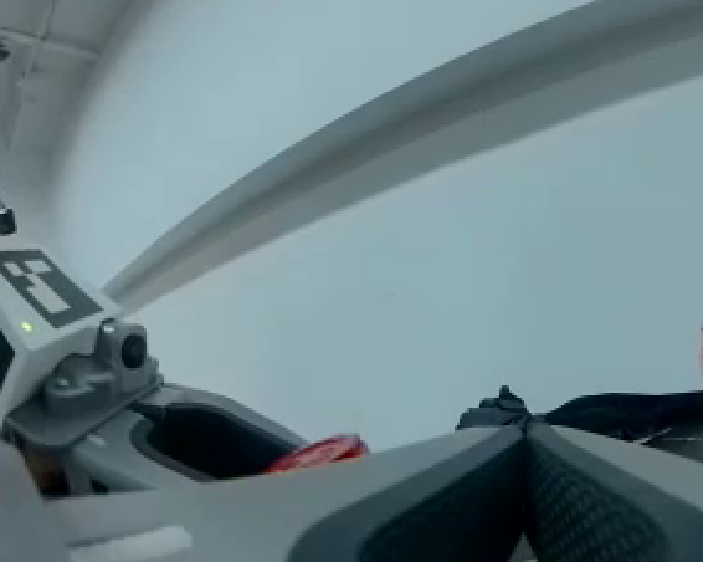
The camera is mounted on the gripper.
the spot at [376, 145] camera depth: 101.2 cm.
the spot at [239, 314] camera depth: 149.6 cm.
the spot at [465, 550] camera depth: 7.6 cm.
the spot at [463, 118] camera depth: 83.3 cm.
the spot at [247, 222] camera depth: 142.0 cm.
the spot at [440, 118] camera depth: 87.4 cm.
